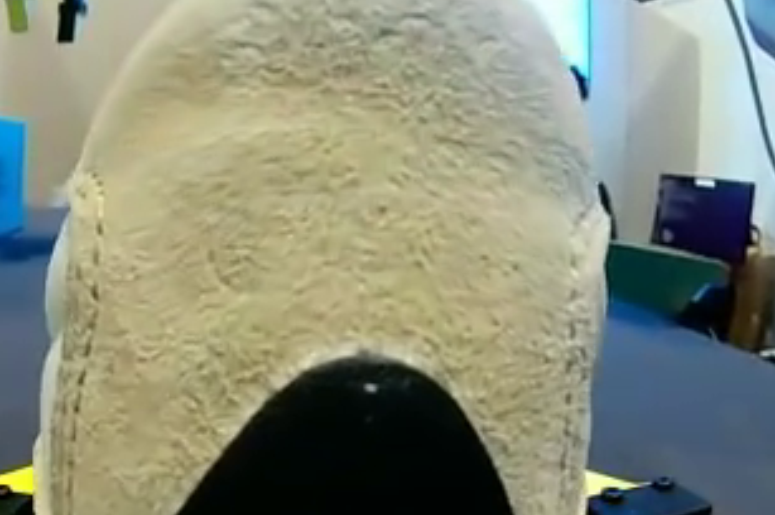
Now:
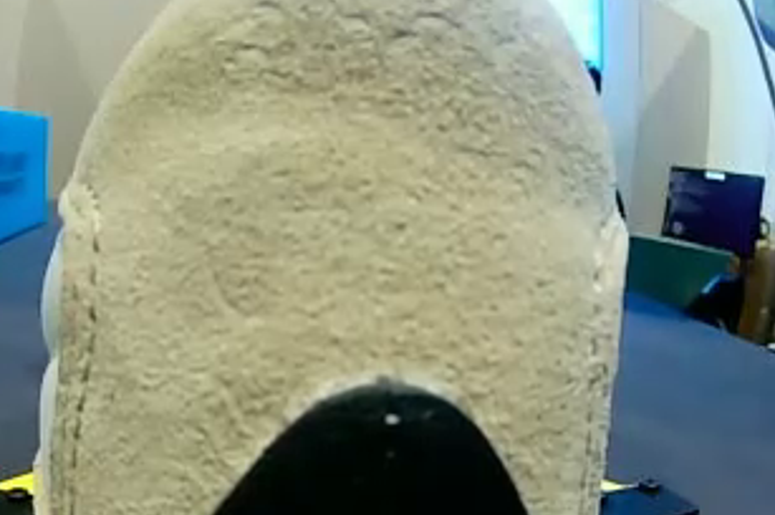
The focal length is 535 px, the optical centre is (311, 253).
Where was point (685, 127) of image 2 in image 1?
[674, 134]
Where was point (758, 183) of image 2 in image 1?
[748, 189]
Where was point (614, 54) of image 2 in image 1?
[602, 61]
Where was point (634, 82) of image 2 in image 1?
[623, 89]
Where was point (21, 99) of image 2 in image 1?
[4, 104]
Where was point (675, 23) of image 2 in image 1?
[664, 30]
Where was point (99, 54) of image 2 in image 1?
[87, 61]
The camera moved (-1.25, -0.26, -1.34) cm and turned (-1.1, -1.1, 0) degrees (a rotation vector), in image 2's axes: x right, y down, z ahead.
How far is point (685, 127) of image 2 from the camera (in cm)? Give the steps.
Match in image 1: (674, 134)
Lens distortion: too large to triangulate
Depth ≈ 230.6 cm
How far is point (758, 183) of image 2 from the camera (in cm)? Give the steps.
Match in image 1: (748, 189)
Lens distortion: too large to triangulate
Depth ≈ 166.7 cm
